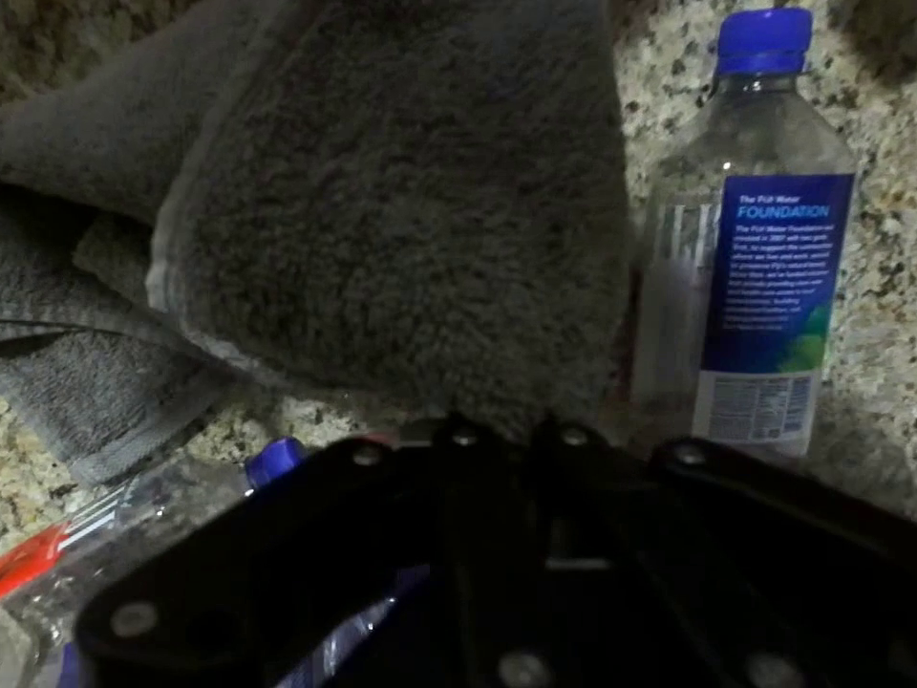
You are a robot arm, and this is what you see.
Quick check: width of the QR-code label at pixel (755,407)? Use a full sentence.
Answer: The QR-code label at pixel (755,407) measures 29 mm across.
